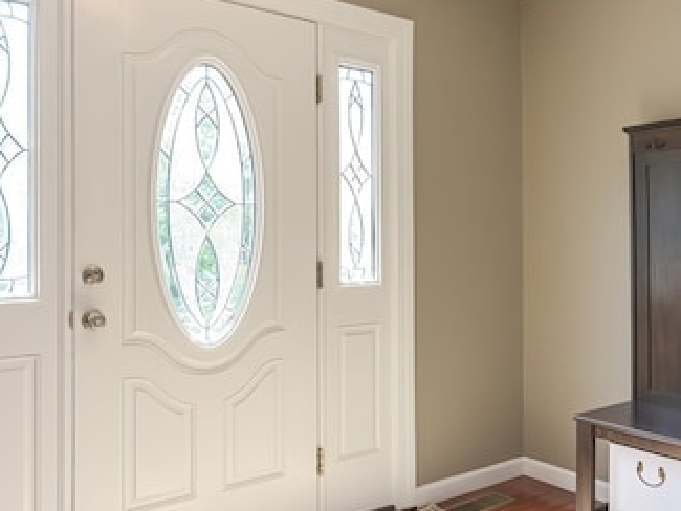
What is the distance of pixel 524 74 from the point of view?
11.7ft

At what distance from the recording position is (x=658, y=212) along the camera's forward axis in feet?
9.21

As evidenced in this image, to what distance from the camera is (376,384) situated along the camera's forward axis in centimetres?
305

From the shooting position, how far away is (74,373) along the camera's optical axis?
7.55 feet

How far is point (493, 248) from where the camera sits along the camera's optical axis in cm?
346

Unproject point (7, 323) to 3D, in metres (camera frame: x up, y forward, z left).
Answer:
(-0.21, 2.18, 1.02)

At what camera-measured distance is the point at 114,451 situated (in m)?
2.38

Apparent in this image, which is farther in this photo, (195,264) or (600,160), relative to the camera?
(600,160)

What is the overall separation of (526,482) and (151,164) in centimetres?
241

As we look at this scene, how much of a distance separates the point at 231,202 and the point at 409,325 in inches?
40.2

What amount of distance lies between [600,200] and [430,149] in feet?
2.75

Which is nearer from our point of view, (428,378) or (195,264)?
(195,264)

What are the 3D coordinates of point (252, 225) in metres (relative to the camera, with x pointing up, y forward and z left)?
(0.12, 2.66, 0.33)

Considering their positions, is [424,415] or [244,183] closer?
[244,183]

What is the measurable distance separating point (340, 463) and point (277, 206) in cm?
112

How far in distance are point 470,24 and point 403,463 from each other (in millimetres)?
2115

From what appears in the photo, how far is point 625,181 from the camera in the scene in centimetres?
309

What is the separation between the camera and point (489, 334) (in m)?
3.45

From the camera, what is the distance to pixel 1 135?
2.16 m

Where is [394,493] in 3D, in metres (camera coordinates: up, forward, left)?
(-1.05, 3.11, -0.25)

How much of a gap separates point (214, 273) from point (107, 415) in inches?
23.8
